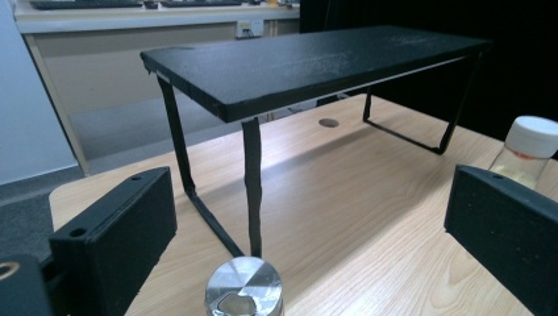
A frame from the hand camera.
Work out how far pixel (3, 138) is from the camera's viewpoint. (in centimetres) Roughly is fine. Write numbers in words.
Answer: One hundred thirty-one centimetres.
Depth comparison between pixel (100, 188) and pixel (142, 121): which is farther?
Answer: Pixel (142, 121).
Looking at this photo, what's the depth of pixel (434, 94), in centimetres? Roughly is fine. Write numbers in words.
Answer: One hundred thirty-eight centimetres.
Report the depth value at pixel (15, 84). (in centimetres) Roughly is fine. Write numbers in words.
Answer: One hundred twenty-six centimetres.
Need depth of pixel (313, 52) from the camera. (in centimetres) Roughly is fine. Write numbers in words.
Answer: Forty-five centimetres.
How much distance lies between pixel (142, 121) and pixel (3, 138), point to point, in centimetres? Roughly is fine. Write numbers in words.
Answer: Sixty-six centimetres.
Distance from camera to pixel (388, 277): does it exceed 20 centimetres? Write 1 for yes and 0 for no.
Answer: 1
